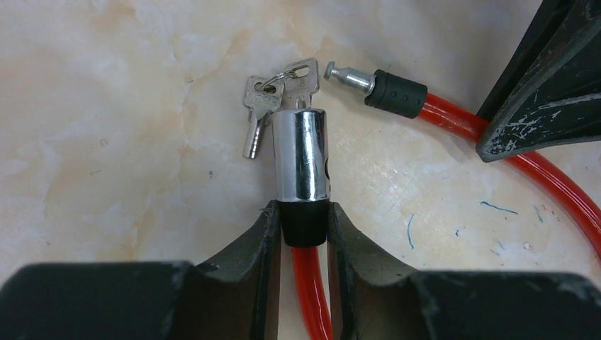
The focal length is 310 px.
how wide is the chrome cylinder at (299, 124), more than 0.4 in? yes
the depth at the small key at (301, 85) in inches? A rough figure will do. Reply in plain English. Relative to the camera, the small key at (301, 85) sits at a depth of 6 in.
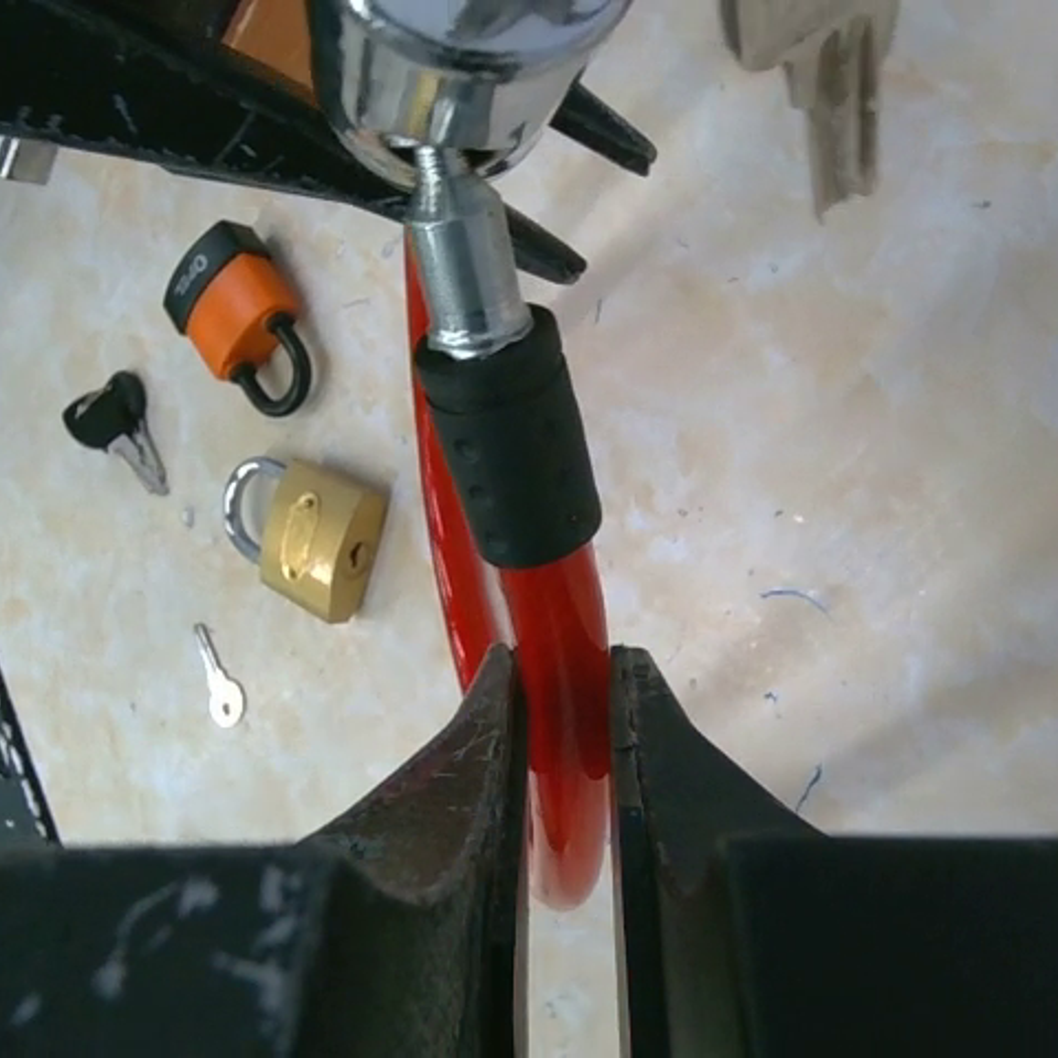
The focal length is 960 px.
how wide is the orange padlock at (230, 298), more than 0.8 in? yes
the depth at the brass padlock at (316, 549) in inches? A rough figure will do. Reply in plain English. Relative to the camera, the brass padlock at (316, 549) sits at a depth of 13 in.
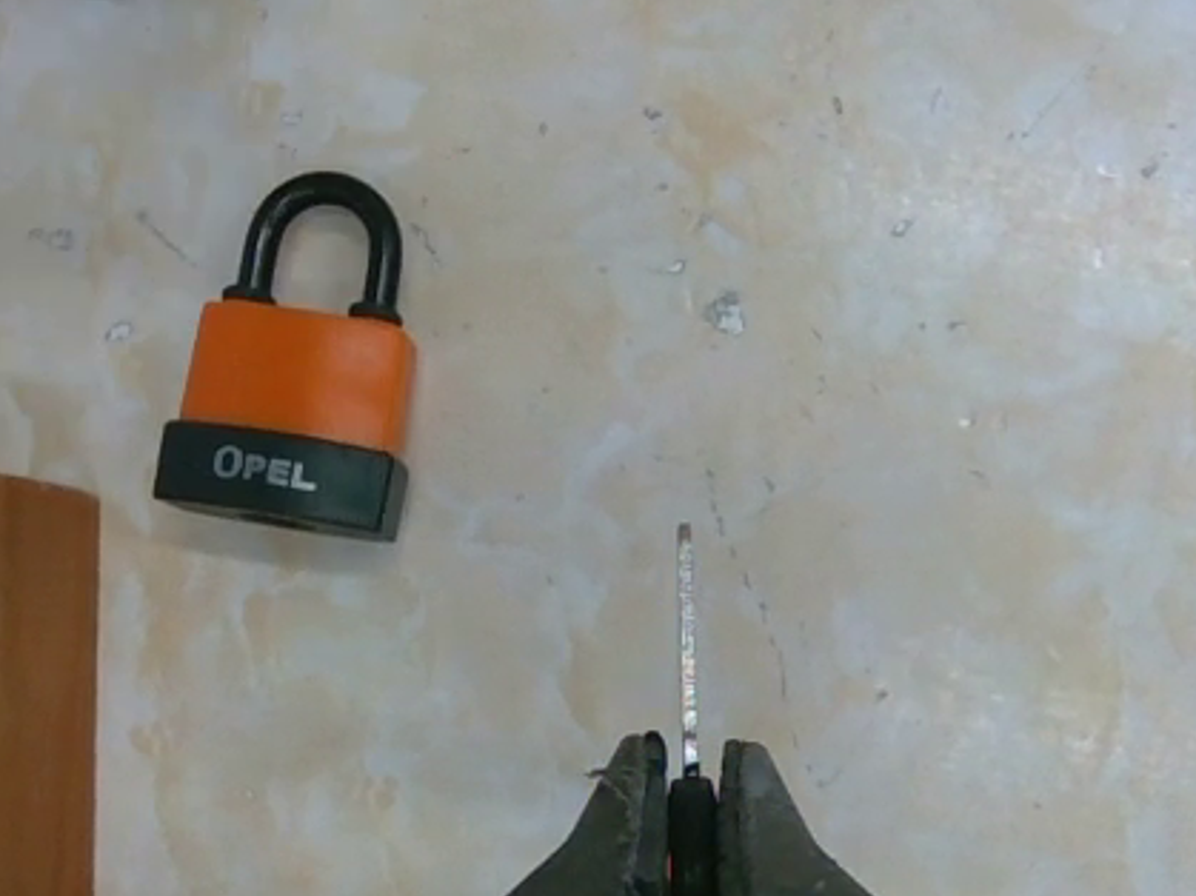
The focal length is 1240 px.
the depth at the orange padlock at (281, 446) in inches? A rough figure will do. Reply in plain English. Relative to the camera, the orange padlock at (281, 446) sits at a depth of 9 in.
